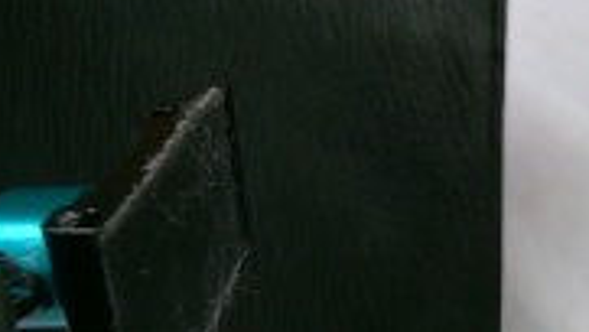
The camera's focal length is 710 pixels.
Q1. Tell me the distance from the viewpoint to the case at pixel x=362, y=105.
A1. about 0.136 m

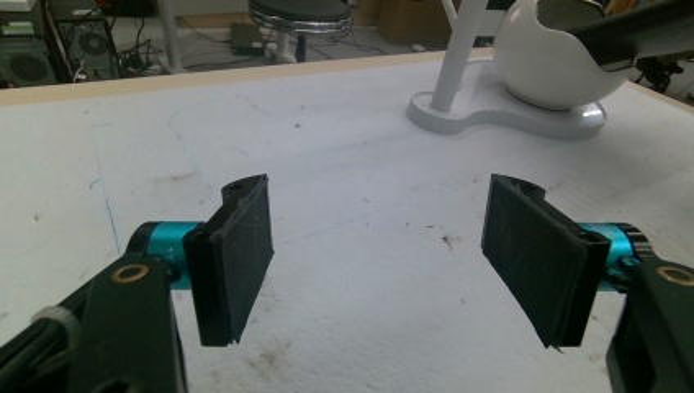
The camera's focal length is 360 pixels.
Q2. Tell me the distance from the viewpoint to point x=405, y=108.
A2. about 0.353 m

